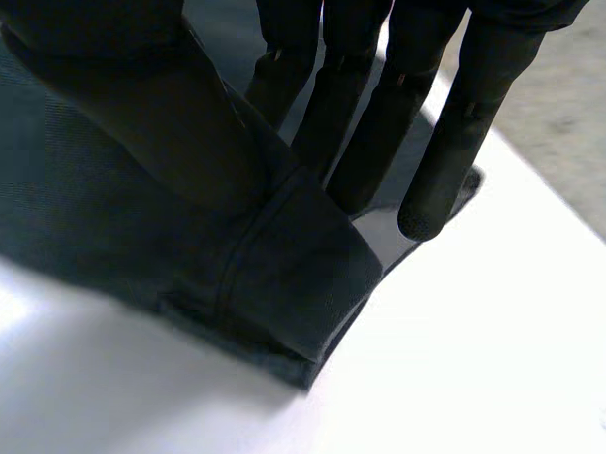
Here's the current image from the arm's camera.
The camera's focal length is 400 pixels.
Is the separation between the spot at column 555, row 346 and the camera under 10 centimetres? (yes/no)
no
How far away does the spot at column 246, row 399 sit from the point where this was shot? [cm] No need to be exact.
18 centimetres
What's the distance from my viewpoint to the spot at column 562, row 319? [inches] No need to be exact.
14 inches
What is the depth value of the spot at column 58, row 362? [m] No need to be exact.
0.15 metres
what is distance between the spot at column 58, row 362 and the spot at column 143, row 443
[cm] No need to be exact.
5 centimetres
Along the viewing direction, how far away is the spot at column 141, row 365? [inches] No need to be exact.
6 inches
